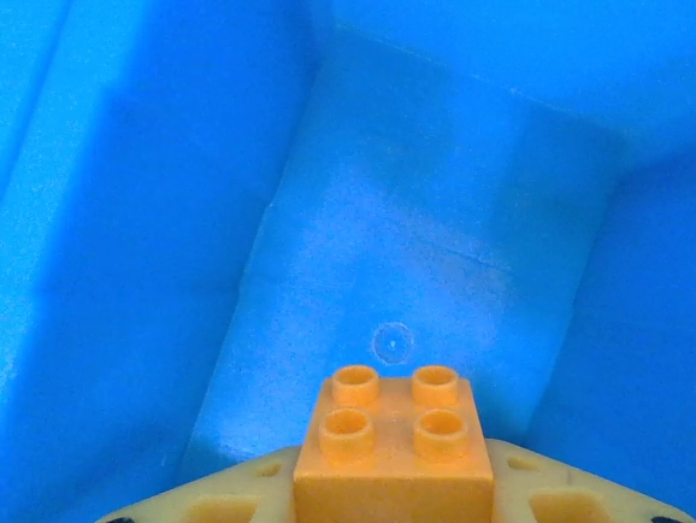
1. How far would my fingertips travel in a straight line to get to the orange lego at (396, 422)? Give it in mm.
15mm
